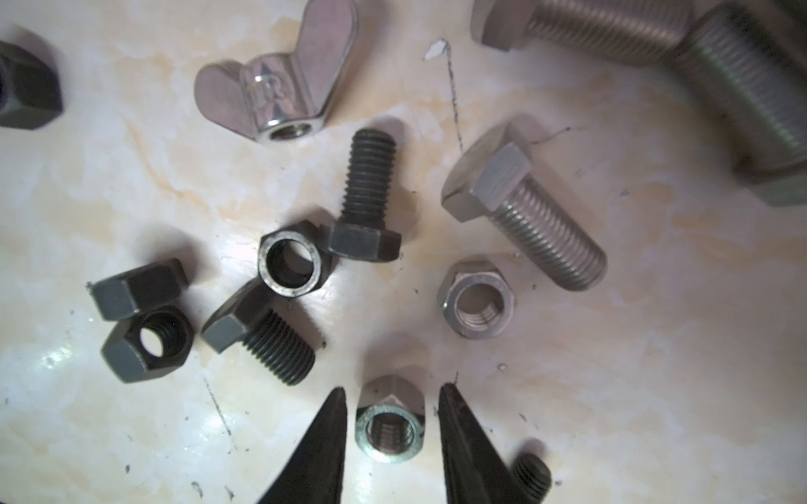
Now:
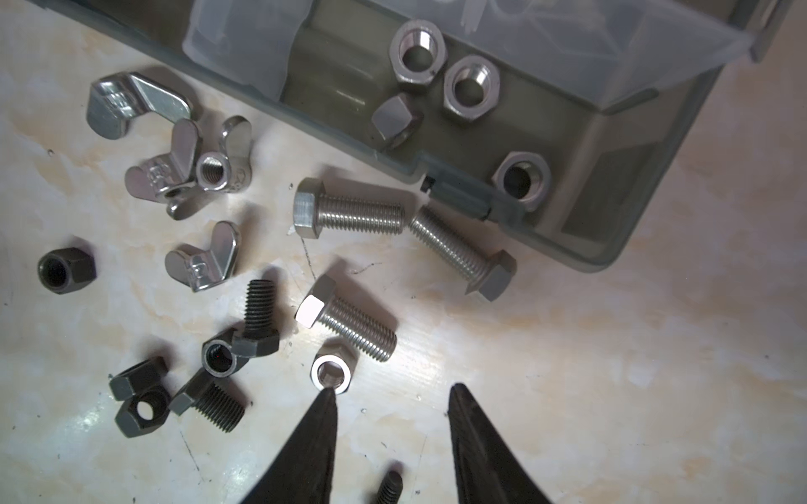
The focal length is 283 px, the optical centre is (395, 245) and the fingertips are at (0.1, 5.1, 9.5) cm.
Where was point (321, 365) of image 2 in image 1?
[471, 287]
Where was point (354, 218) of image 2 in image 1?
[603, 15]
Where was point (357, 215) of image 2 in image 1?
[611, 9]
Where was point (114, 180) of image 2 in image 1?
out of view
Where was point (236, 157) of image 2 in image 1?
out of view
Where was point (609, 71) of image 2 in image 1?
out of view
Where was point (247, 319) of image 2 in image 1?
[354, 194]
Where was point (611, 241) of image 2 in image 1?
out of view
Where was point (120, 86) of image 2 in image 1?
out of view
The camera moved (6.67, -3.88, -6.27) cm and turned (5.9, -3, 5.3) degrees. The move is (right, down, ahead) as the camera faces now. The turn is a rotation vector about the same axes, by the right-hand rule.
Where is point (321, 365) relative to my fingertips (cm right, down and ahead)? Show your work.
In image 1: (471, 287)
Lens distortion: small
With the camera's turn undone = (471, 287) rotated by (-5.9, 3, -5.3) degrees = (494, 310)
Disparity in x = 494 - 321 = 173 px
Pixels from centre = 494 - 395 = 99 px
Depth = (focal length · move right - pixels from centre · move ahead) / disparity = (283 · 6.67 - 99 · (-6.27)) / 173 = (1887.61 - (-620.73)) / 173 = 2508.34 / 173 = 14.5 cm
Right of the camera ≈ -3.8 cm
Down from the camera ≈ 5.8 cm
From the fingertips = (right, down, depth) - fingertips = (-3.8, 5.8, 14.5) - (0.1, 5.1, 9.5) = (-3.9, 0.7, 5.0) cm
If I closed now, would that point be between the fingertips? no
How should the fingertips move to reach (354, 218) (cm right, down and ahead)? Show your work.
In image 1: (603, 15)
Lens distortion: small
With the camera's turn undone = (603, 15) rotated by (-5.9, 3, -5.3) degrees = (589, 35)
Disparity in x = 589 - 354 = 235 px
Pixels from centre = 589 - 395 = 194 px
Depth = (focal length · move right - pixels from centre · move ahead) / disparity = (283 · 6.67 - 194 · (-6.27)) / 235 = (1887.61 - (-1216.38)) / 235 = 3103.99 / 235 = 13.2 cm
Right of the camera = (x - centre x) · depth / focal length = (354 - 395) · 13.2 / 283 = -1.9 cm
Down from the camera = (y - centre y) · depth / focal length = (218 - 245) · 13.2 / 283 = -1.3 cm
From the fingertips = (right, down, depth) - fingertips = (-1.9, -1.3, 13.2) - (0.1, 5.1, 9.5) = (-2.0, -6.4, 3.7) cm
If I closed now, would that point be between the fingertips? no
